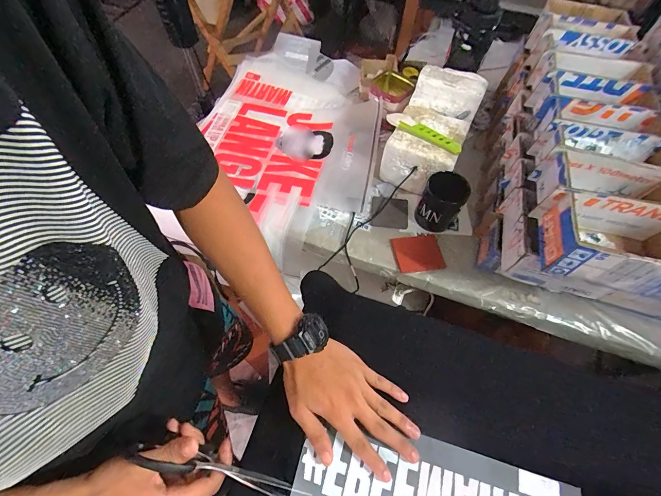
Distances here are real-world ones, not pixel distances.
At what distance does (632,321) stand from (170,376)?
2.554 feet

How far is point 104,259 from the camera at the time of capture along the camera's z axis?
0.246 metres

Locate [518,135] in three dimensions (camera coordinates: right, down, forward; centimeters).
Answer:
(34.3, -20.6, 58.0)

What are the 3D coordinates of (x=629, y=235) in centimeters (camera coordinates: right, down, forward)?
(43.1, -1.8, 45.8)

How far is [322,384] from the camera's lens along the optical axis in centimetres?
35.2

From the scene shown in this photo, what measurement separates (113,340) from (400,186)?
59.3 centimetres

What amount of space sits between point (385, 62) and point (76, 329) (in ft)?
2.891

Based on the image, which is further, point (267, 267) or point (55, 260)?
point (267, 267)

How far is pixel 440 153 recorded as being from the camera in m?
0.613

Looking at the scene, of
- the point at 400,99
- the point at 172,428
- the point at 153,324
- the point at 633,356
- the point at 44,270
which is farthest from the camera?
the point at 400,99

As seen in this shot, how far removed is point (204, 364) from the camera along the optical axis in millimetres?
520

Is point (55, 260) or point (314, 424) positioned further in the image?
point (314, 424)

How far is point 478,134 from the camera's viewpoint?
797mm

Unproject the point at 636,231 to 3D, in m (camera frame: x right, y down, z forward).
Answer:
(0.430, -0.024, 0.447)

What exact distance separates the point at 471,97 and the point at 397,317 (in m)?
0.488

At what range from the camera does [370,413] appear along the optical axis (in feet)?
1.168

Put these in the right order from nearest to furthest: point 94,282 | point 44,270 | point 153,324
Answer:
1. point 44,270
2. point 94,282
3. point 153,324

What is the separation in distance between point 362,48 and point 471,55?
2.083 m

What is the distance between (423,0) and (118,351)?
1.641 metres

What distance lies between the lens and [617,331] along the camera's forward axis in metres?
0.562

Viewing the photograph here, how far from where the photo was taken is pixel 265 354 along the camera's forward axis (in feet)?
3.886

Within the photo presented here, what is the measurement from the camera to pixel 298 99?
860mm

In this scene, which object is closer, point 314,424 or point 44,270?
point 44,270
